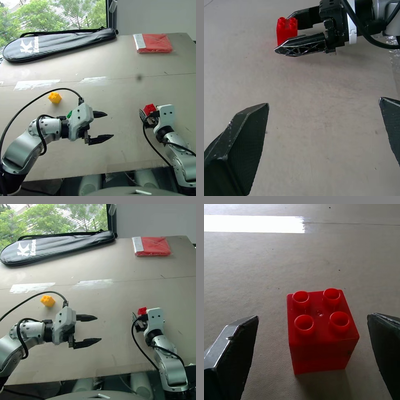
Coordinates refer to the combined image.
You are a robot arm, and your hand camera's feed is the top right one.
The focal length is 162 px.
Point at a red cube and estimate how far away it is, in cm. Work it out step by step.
Pixel: (287, 30)
Opposite edges: (276, 31), (297, 31)
Apparent size = 297 - 276 = 21 px
Physical size ≈ 3.2 cm
Depth = focal length × physical size / apparent size = 162 × 3.2 / 21 = 24.7 cm
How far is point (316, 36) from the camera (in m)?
0.21
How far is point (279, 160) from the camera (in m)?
0.15
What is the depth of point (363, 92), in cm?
22.2
